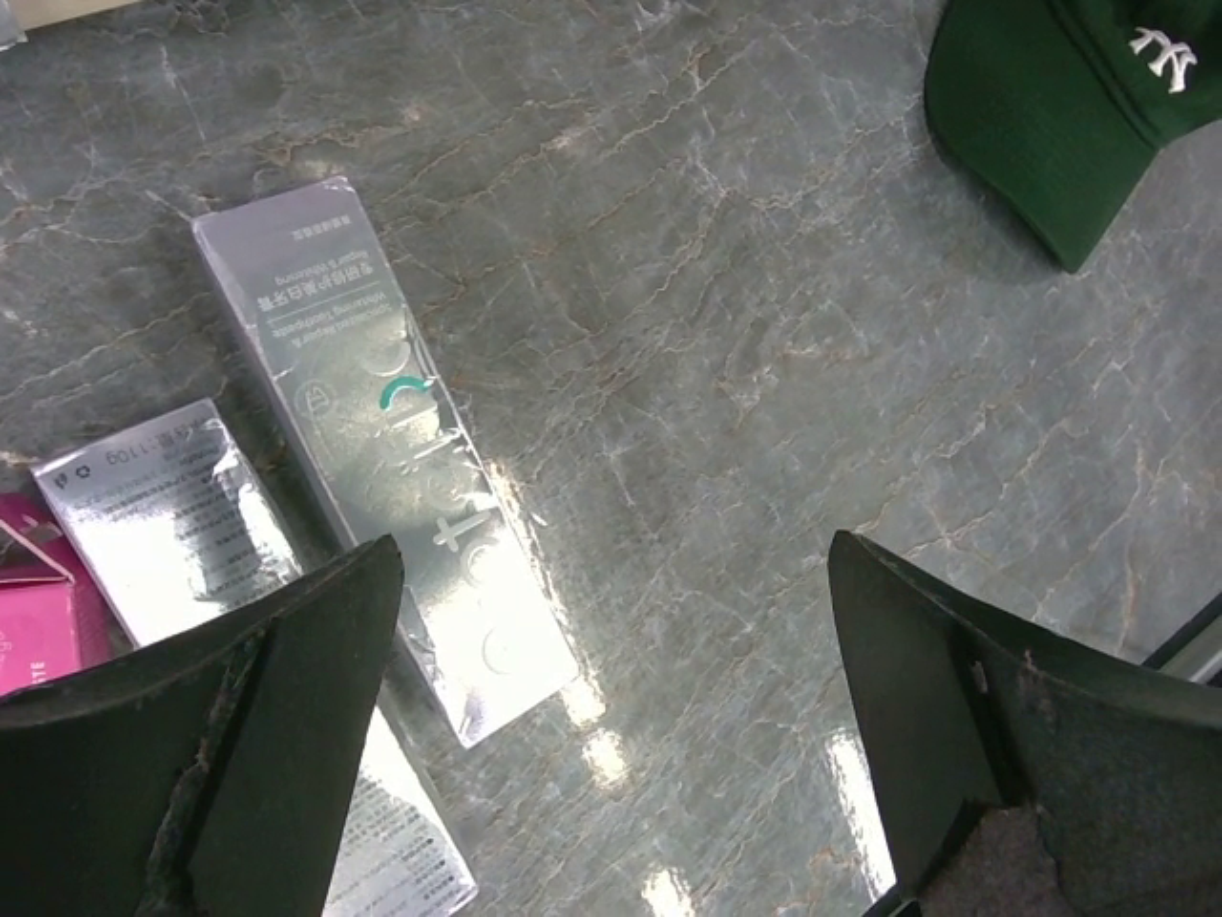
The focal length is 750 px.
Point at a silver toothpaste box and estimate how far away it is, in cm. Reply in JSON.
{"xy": [329, 333], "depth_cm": 21.0}
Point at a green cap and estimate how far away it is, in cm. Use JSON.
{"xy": [1054, 96], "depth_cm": 34.8}
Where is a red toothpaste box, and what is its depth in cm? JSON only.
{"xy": [52, 606], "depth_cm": 18.1}
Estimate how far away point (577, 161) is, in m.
0.283
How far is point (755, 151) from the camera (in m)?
0.318
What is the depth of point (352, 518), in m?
0.213
